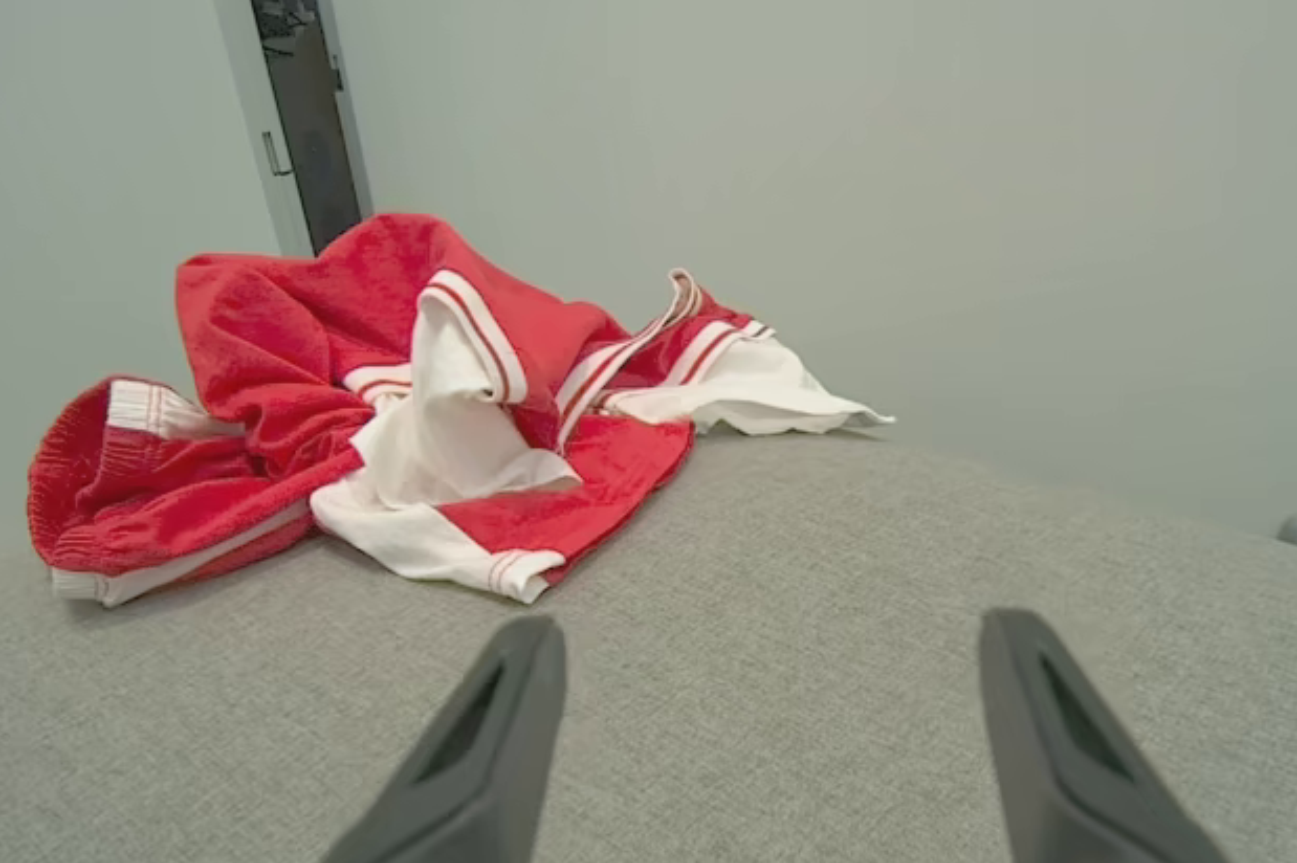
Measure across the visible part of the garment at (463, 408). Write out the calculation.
True span ≈ 36.0 cm
Edges: (65, 410), (865, 406)
Span in pixels = √((865 − 65)² + (410 − 406)²) = 800 px
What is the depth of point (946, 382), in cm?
81.4
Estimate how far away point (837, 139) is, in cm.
78.2
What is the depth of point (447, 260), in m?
0.42
